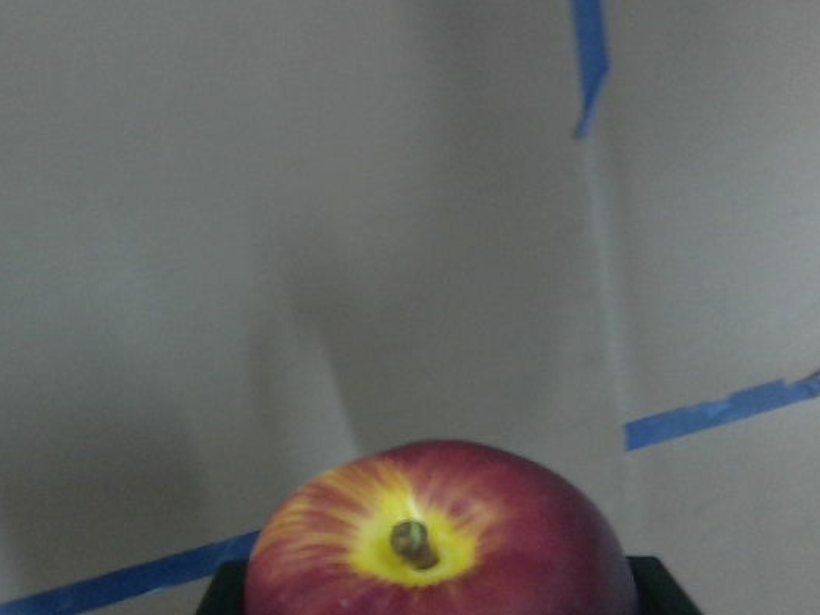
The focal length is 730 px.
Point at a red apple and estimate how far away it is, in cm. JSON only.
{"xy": [435, 568], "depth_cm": 13.5}
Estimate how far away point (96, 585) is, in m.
0.223
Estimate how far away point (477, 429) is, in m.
0.234
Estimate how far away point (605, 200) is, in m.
0.228
